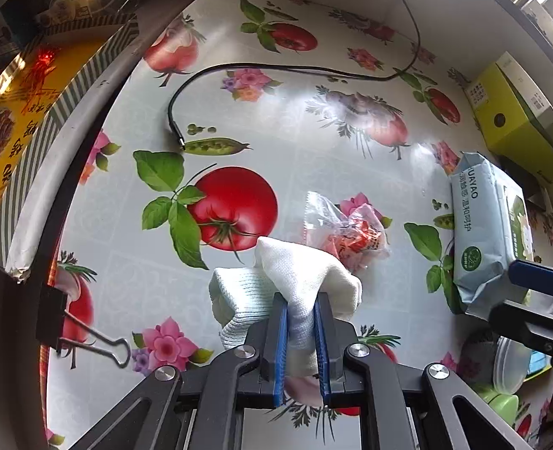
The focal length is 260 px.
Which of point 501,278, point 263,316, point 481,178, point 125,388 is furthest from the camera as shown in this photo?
point 481,178

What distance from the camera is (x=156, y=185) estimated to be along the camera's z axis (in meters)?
0.187

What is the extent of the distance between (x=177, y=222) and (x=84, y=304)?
100 millimetres

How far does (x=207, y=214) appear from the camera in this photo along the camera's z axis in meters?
0.189

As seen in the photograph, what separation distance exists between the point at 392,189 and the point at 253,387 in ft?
0.710

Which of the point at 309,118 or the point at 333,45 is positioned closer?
the point at 309,118

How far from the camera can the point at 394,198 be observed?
225 millimetres

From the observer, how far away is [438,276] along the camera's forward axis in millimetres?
210

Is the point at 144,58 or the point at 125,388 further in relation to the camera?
the point at 144,58

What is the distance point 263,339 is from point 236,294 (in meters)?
0.039

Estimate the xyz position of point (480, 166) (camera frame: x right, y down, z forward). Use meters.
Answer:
(0.209, -0.063, 0.203)

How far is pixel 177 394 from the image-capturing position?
6.1 centimetres

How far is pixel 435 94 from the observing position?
310mm

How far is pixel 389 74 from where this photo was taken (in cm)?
29.4

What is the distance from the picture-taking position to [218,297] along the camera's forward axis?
0.138 metres

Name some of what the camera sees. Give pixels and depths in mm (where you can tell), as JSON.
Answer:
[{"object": "binder clip", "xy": [88, 337], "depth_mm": 143}, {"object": "white sock", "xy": [295, 276], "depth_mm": 113}, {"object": "black cable", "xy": [282, 66]}]

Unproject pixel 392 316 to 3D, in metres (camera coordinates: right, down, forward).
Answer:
(0.095, 0.076, 0.190)

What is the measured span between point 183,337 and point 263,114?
197mm
